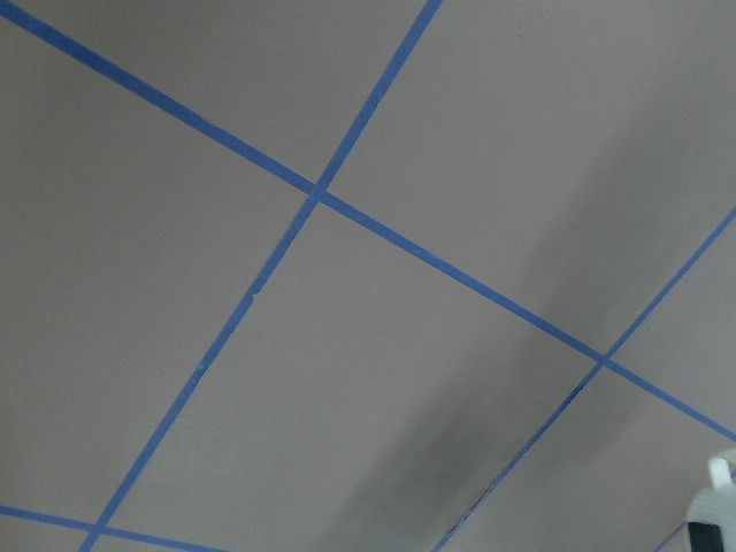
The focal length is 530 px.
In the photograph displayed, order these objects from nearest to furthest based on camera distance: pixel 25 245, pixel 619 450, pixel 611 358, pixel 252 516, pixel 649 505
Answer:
1. pixel 25 245
2. pixel 252 516
3. pixel 611 358
4. pixel 619 450
5. pixel 649 505

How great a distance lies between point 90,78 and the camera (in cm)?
34.8

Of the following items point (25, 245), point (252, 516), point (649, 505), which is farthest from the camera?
point (649, 505)

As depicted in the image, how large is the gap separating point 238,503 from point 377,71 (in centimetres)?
43.6

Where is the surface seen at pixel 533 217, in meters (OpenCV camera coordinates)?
(0.151, -0.056, 0.492)

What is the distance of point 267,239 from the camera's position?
43.1 cm

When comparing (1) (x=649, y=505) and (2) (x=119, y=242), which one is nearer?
(2) (x=119, y=242)

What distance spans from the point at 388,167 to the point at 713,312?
0.448 m

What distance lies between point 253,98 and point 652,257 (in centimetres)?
42.8

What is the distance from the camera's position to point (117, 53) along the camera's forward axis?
346mm

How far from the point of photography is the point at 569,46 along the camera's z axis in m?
0.427

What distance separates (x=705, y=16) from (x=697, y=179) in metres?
0.151

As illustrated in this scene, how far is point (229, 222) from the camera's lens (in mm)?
416

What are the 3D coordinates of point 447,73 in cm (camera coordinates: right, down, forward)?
(6.1, -15.8, 41.0)

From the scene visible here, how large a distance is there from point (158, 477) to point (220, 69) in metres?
0.374

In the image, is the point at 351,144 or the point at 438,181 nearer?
the point at 351,144

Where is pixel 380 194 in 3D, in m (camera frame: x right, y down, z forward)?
(0.009, -0.069, 0.440)

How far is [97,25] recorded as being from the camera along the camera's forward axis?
336 mm

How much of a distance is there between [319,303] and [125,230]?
0.165 meters

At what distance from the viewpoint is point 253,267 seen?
438 mm

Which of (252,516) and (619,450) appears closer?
(252,516)

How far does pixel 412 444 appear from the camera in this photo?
581mm

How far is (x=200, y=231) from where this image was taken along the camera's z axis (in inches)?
16.27
